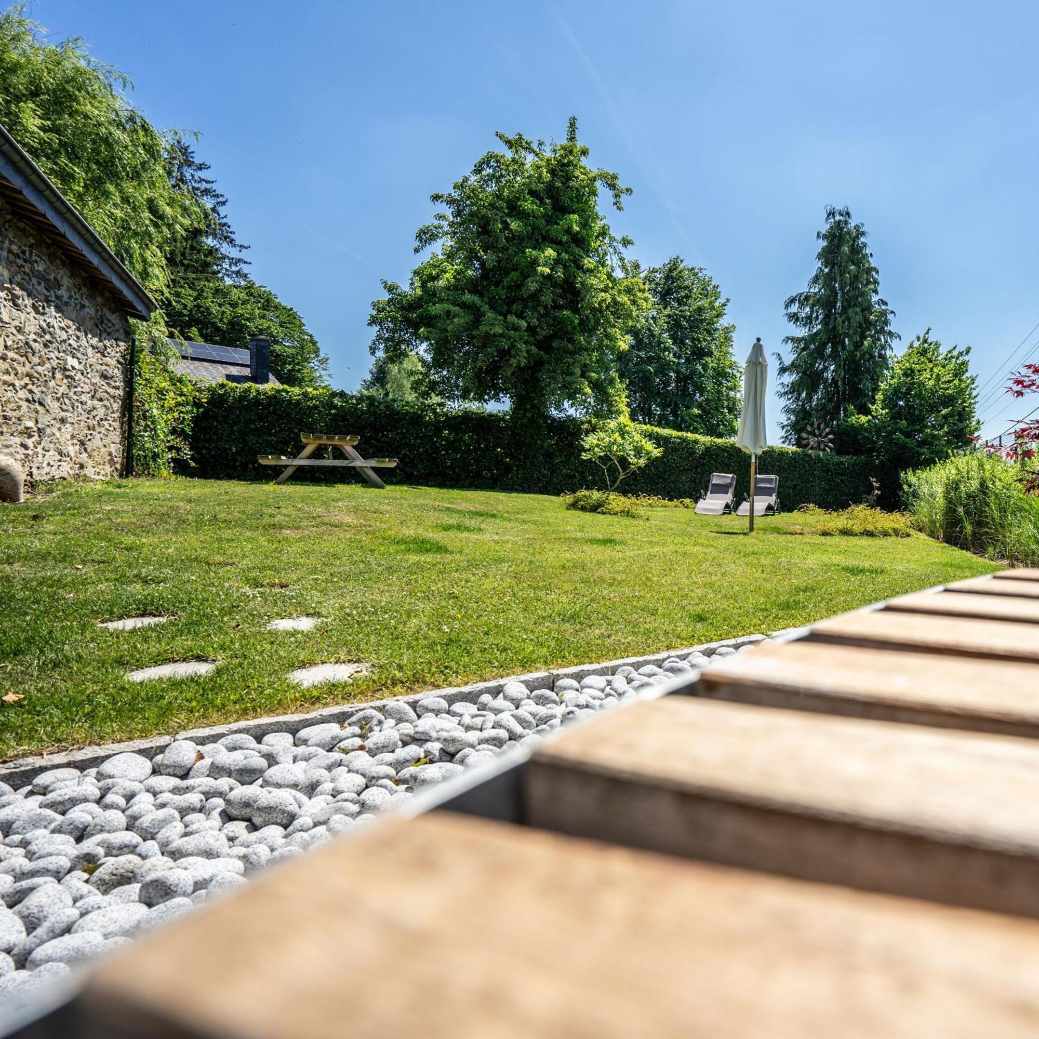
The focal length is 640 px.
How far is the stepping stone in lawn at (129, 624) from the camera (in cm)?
342.6
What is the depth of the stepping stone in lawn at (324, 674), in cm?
291.8
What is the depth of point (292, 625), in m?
3.553
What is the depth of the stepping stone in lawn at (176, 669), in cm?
286.3
